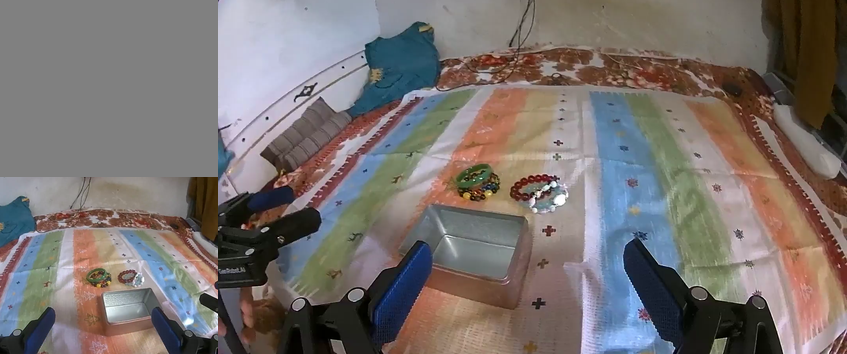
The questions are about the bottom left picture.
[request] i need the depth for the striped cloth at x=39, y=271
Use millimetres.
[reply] ~412 mm.
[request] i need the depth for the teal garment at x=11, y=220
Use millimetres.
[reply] ~662 mm.
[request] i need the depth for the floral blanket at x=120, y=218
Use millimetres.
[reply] ~974 mm.
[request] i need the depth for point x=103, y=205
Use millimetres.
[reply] ~1030 mm.
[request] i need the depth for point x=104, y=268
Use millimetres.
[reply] ~470 mm.
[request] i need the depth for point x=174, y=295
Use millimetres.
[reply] ~381 mm.
